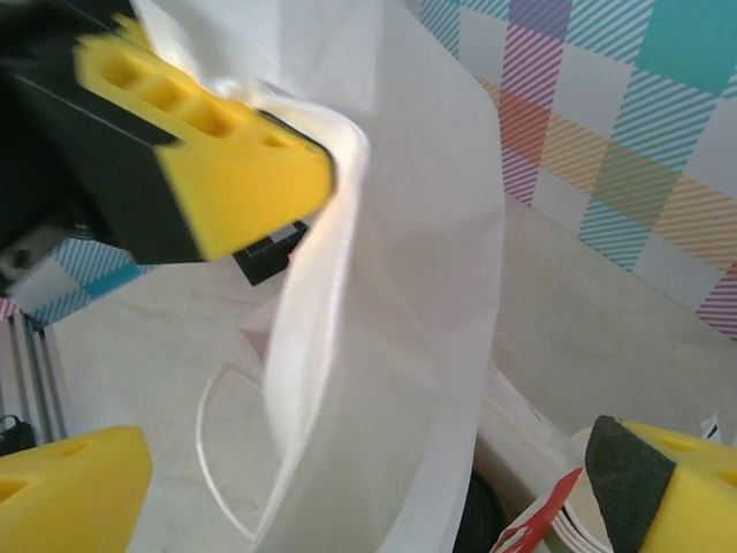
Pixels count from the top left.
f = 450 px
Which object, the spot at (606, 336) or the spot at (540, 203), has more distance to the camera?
The spot at (540, 203)

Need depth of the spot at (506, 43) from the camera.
Around 58.4 centimetres

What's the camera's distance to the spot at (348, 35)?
Around 11.0 centimetres

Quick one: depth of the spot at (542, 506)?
Around 23.5 centimetres

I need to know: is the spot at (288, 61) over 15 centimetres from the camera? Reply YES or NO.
NO

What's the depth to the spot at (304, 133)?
Around 11.0 centimetres

